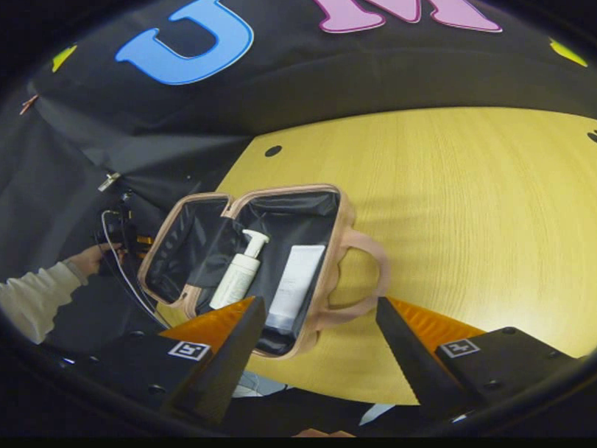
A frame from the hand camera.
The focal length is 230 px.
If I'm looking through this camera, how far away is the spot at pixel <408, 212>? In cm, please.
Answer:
Close to 32.4 cm.
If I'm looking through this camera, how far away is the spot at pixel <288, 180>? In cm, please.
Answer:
Close to 50.1 cm.
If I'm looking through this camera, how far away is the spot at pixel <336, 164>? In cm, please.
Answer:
Close to 45.3 cm.
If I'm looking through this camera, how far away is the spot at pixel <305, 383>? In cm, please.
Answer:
Close to 24.1 cm.
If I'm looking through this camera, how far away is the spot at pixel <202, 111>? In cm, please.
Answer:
Close to 50.9 cm.
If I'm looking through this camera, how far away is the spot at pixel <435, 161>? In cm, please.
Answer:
Close to 34.1 cm.
